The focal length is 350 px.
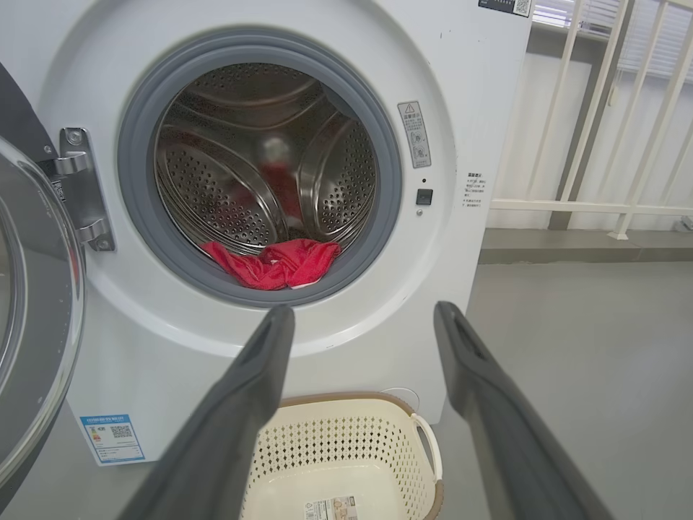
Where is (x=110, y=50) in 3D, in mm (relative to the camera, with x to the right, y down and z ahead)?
(-230, -205, 362)

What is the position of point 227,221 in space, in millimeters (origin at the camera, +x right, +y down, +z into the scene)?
(-263, -85, 818)

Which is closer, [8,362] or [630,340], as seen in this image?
[8,362]

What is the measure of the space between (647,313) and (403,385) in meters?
1.081

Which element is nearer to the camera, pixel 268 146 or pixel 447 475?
pixel 447 475

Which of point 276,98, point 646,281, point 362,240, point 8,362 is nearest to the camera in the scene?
point 8,362

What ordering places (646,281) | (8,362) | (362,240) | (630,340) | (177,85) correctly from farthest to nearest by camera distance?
1. (646,281)
2. (630,340)
3. (362,240)
4. (177,85)
5. (8,362)

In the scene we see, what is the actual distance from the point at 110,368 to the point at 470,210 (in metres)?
0.528

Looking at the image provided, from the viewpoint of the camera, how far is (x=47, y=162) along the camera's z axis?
347mm

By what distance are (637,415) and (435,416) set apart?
1.609 feet

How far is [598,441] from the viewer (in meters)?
0.647

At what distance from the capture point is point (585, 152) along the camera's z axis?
1.548m

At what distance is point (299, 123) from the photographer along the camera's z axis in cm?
73.9

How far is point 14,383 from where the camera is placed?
0.297 meters

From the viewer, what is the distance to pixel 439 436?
652 mm

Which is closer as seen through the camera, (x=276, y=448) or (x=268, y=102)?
(x=276, y=448)

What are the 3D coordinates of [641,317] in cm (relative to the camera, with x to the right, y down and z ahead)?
(99.4, 19.2, 108.6)

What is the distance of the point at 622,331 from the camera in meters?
1.004

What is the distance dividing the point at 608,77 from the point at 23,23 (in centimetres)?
181.1

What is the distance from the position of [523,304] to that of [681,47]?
51.14 inches

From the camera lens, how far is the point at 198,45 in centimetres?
36.9

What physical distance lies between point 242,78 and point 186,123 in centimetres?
14.0

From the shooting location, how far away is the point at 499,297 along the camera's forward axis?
1.171 m
